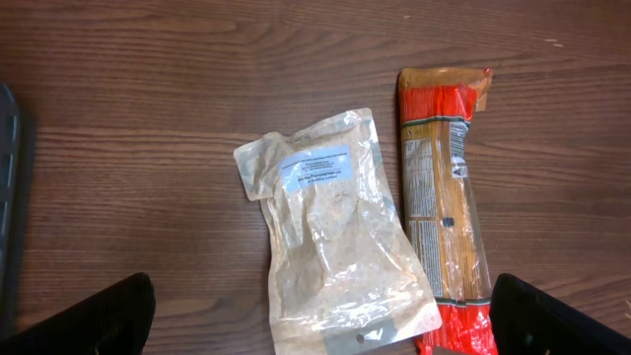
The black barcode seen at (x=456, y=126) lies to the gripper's right.
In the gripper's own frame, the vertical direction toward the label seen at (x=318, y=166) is down.
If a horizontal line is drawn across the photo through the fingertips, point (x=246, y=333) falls below it.
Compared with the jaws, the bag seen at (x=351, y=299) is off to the right.
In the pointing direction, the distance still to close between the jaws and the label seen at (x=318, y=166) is 210 millimetres.
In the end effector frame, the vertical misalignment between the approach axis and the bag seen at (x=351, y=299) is 159 millimetres down.
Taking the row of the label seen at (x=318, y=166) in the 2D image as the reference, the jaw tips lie below it.
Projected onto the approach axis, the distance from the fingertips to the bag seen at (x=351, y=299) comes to 147 millimetres.
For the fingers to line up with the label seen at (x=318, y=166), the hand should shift 2 millimetres to the right.
